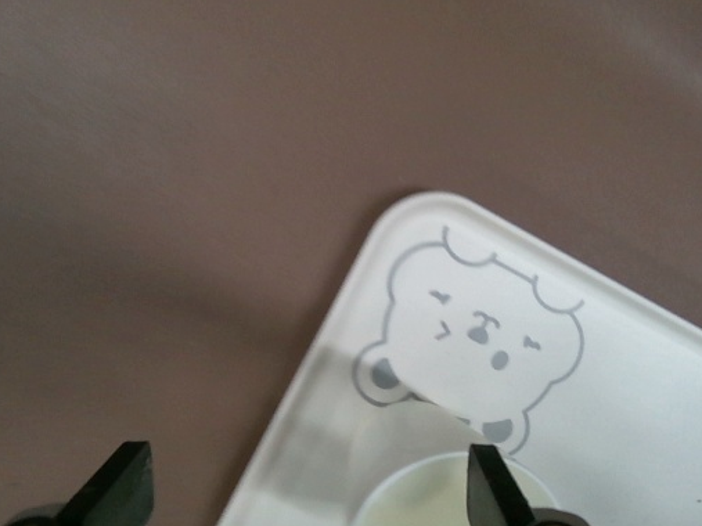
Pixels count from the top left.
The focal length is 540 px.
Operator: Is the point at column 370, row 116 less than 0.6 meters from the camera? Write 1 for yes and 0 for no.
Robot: 1
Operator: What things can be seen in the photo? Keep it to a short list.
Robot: White tray with a bear drawing, pale cup, brown surface, dark gripper fingers
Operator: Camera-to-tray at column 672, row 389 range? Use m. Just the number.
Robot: 0.267
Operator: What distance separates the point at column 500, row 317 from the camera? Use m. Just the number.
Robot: 0.256
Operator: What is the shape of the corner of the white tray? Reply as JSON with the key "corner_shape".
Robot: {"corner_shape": "rounded"}
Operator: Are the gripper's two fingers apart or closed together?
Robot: Apart
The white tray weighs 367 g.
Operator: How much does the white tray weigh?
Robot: 367 g
